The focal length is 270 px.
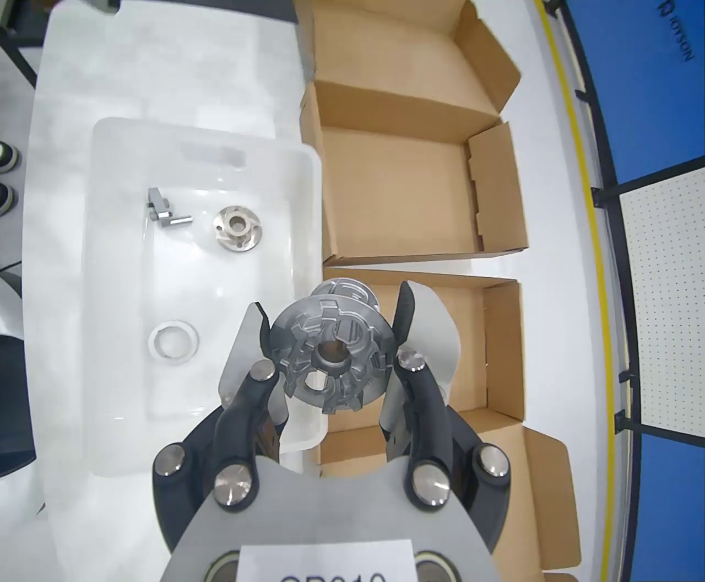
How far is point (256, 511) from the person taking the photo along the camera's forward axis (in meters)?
0.055

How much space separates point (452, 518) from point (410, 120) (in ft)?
1.533

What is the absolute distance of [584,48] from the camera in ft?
4.154

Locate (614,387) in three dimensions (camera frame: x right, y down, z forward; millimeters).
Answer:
(1599, 537, 1404)

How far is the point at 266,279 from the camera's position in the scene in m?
0.336

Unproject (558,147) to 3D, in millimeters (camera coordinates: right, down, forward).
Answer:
(1171, -778, 1295)

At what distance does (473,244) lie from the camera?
1.453 feet

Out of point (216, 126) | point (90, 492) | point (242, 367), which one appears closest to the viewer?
point (242, 367)

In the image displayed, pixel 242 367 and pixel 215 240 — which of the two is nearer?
pixel 242 367

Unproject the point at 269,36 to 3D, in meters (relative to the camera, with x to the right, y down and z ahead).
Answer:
(-0.103, -0.387, 0.368)

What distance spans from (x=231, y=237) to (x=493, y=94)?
46.8 centimetres

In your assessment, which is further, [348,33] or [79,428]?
[348,33]

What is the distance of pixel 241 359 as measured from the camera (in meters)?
0.096

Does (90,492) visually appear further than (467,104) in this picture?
No

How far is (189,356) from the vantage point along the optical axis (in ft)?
0.980

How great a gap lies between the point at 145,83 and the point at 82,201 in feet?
0.558

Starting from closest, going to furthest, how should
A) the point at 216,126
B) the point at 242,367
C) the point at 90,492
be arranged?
1. the point at 242,367
2. the point at 90,492
3. the point at 216,126

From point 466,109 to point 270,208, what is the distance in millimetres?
341

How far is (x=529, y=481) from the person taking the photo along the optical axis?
0.339 metres

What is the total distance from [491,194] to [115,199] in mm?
512

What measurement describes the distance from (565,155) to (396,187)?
5.160 ft

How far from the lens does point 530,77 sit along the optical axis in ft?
4.124

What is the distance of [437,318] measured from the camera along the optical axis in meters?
0.101
